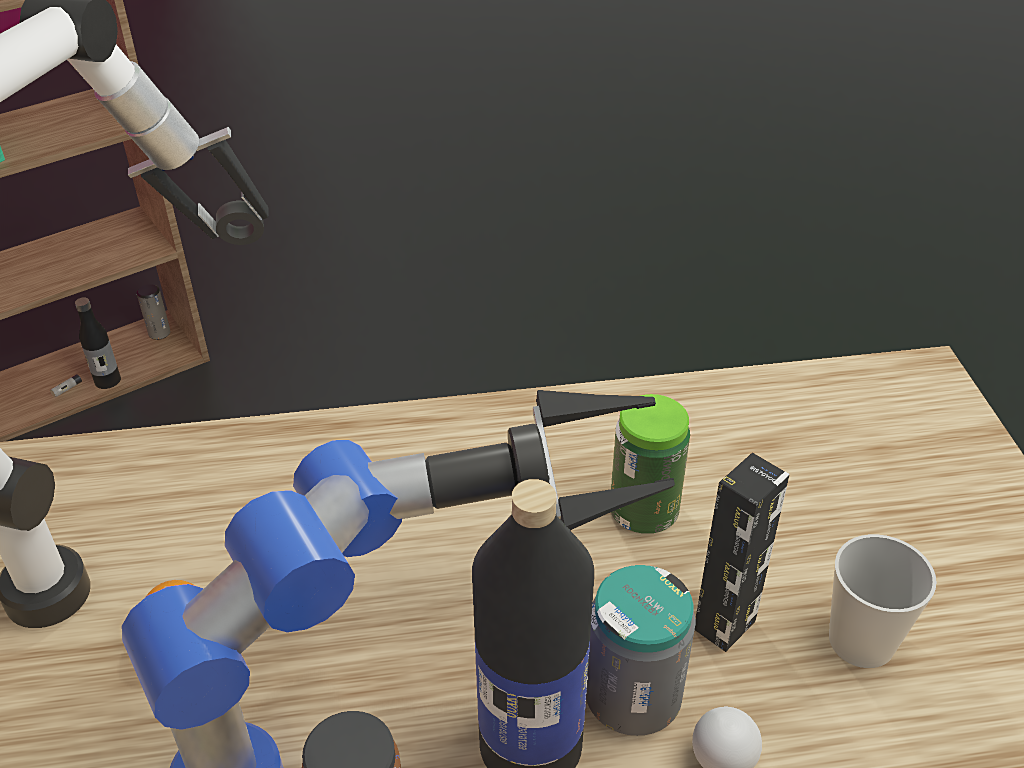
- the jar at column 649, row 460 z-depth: 105.5 cm
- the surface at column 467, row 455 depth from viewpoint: 94.8 cm
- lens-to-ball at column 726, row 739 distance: 90.0 cm
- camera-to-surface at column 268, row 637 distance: 104.0 cm
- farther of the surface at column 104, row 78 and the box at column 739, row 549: the surface at column 104, row 78
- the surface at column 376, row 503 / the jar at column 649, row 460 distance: 27.7 cm
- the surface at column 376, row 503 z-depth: 92.1 cm
